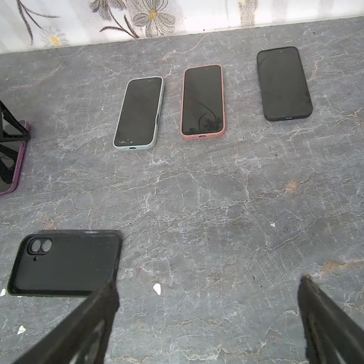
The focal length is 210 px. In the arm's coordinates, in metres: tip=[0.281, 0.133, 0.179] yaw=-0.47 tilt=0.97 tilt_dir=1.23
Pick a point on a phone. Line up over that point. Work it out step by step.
Phone: at (1, 170)
Going straight down, the gripper lands at: (230, 292)
Gap right in the picture ≈ -0.376 m
Gap up in the picture ≈ 0.172 m
Picture right, in the arm's axes = (cos(yaw), sin(yaw)) = (cos(-0.47), sin(-0.47)) = (0.892, -0.453)
Picture up, in the arm's axes = (-sin(yaw), cos(yaw)) = (0.453, 0.892)
Move = gap right × picture right + gap up × picture up = -0.376 × (0.892, -0.453) + 0.172 × (0.453, 0.892) = (-0.257, 0.324) m
New position = tip + move = (0.281, 0.133) + (-0.257, 0.324) = (0.024, 0.457) m
Length of the move = √((-0.257)² + 0.324²) = 0.414 m
Already lined up (within 0.02 m)? 0.414 ≥ 0.02, so no
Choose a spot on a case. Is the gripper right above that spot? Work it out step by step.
Case: at (64, 264)
Going straight down, the gripper lands at: (230, 292)
Gap right in the picture ≈ -0.225 m
Gap up in the picture ≈ 0.032 m
Picture right, in the arm's axes = (cos(yaw), sin(yaw)) = (cos(-0.47), sin(-0.47)) = (0.892, -0.453)
Picture up, in the arm's axes = (-sin(yaw), cos(yaw)) = (0.453, 0.892)
Move = gap right × picture right + gap up × picture up = -0.225 × (0.892, -0.453) + 0.032 × (0.453, 0.892) = (-0.186, 0.130) m
New position = tip + move = (0.281, 0.133) + (-0.186, 0.130) = (0.095, 0.263) m
Length of the move = √((-0.186)² + 0.130²) = 0.227 m
Lined up (within 0.02 m)? 0.227 ≥ 0.02, so no
